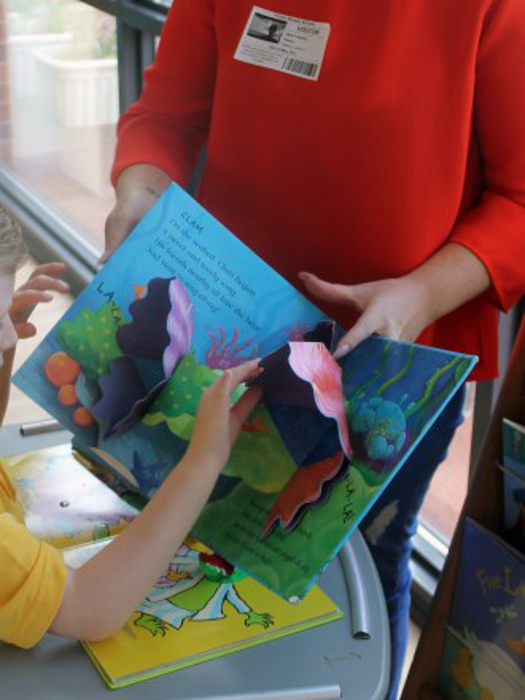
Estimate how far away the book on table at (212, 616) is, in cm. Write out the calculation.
Opposite edges: (88, 656), (317, 584)
True size ≈ 24.6 cm
Apparent size = √((317 - 88)² + (656 - 584)²) = 240 px
Focal length ≈ 1140 px
Distance from the camera = focal length · true size / apparent size = 1140 · 24.6 / 240 = 116.8 cm
